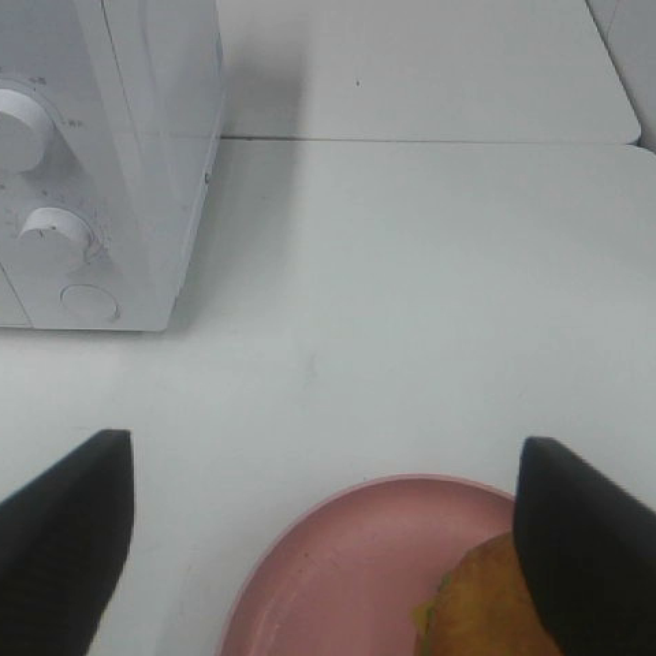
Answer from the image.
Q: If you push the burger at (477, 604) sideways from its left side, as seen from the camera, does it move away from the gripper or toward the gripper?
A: away from the gripper
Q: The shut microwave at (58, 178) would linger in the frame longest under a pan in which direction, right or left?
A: left
